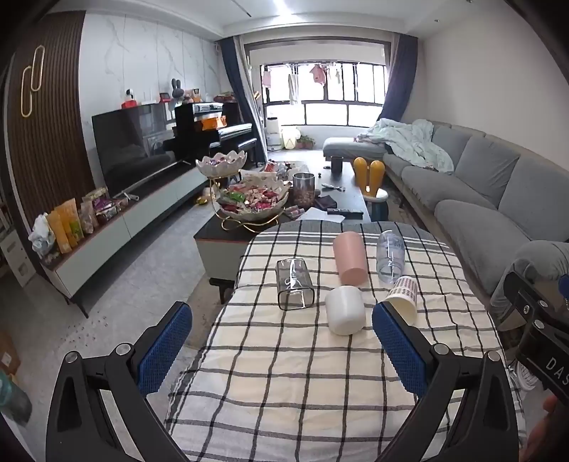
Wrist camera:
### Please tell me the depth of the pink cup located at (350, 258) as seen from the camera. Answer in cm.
43.4

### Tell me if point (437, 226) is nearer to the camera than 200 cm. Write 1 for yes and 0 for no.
1

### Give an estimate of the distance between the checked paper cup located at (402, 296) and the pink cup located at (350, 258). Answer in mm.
144

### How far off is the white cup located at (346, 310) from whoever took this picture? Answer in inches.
13.0

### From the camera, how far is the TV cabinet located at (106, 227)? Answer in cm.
108.5

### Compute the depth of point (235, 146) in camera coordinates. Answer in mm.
2569

